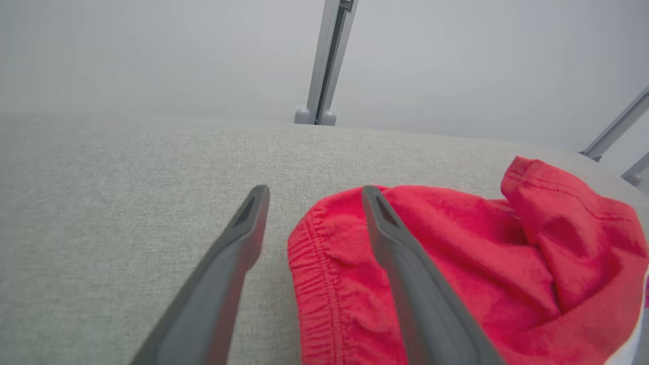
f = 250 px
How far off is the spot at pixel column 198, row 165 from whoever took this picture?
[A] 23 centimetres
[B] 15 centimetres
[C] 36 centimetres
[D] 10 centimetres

A

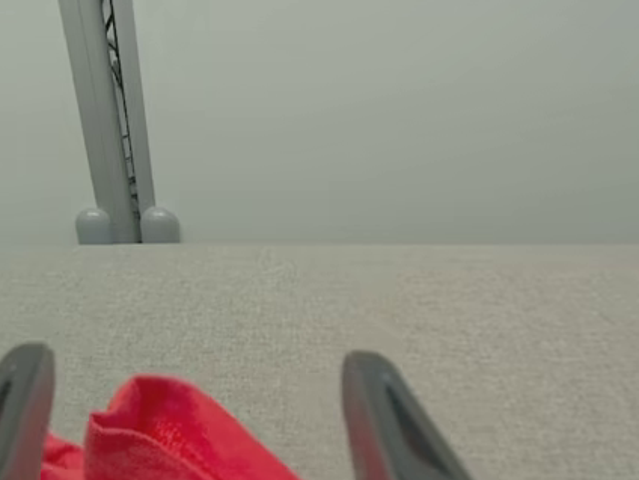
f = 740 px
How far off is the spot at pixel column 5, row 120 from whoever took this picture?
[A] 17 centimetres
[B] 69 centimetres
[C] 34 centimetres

B

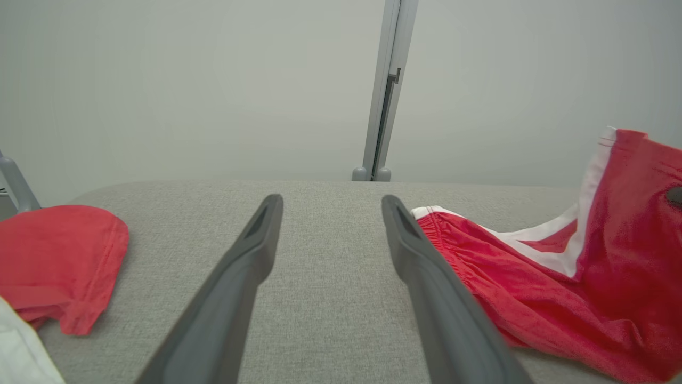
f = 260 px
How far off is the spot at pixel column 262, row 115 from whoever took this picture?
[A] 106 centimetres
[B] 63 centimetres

B

